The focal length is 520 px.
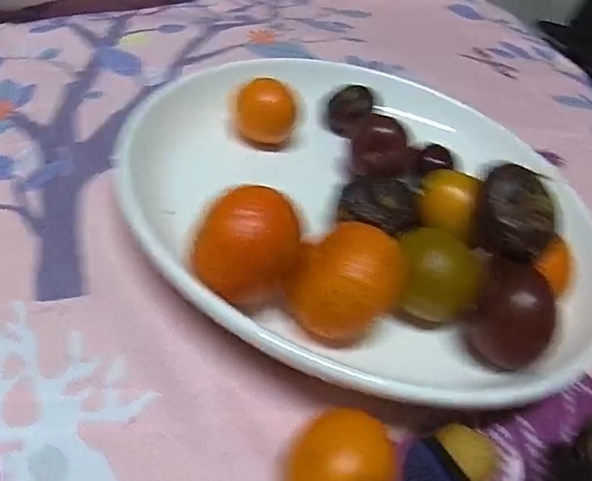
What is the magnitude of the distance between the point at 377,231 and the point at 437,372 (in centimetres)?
6.1

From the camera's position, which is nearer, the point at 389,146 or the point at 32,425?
the point at 32,425

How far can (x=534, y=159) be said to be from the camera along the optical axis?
30.5 centimetres

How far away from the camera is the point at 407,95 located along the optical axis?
341 mm

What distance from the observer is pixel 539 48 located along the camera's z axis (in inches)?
23.07

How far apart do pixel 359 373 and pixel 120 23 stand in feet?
1.25

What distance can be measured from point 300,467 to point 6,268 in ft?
0.50

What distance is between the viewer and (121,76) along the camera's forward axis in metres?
0.35

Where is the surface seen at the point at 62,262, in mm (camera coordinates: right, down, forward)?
(-101, 8, 207)

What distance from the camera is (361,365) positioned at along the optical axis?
188 mm

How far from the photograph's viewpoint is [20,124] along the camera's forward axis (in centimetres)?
28.3

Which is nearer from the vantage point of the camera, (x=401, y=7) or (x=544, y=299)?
(x=544, y=299)

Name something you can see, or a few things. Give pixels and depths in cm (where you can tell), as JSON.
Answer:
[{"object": "loose orange", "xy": [341, 468], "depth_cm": 13.8}, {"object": "plate", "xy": [173, 245]}]

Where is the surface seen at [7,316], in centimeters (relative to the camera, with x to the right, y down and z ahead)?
(-11.6, 2.9, 18.2)

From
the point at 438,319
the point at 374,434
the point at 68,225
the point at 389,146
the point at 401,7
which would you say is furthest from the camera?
the point at 401,7

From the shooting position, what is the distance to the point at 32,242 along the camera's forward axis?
21.3 cm

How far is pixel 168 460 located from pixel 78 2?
448 mm

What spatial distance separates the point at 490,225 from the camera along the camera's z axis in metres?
0.20
